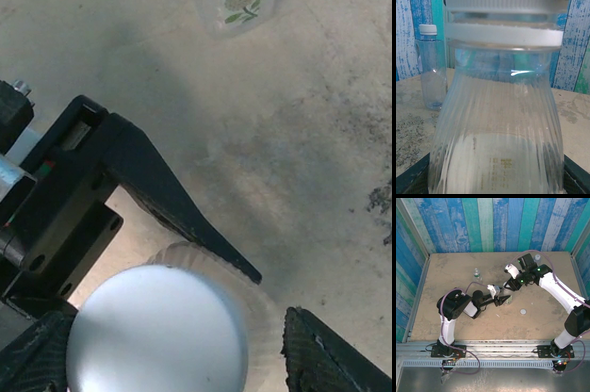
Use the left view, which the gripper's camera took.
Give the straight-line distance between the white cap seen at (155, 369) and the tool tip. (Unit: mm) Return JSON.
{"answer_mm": 10}
